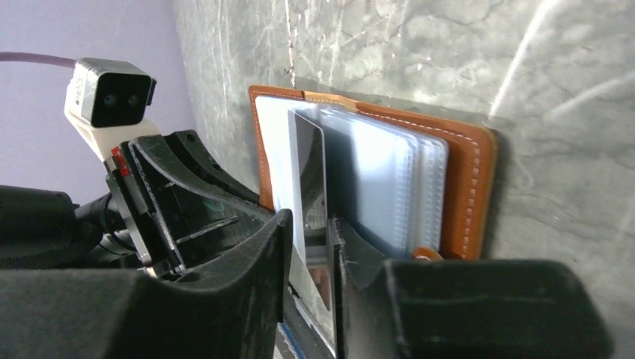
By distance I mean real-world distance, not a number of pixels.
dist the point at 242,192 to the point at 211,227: 3.2 cm.
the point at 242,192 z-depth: 23.4 cm.
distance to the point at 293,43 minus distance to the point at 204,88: -28.2 cm.
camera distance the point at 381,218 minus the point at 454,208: 2.3 cm.
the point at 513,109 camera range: 7.7 cm.
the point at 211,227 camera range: 22.3 cm.
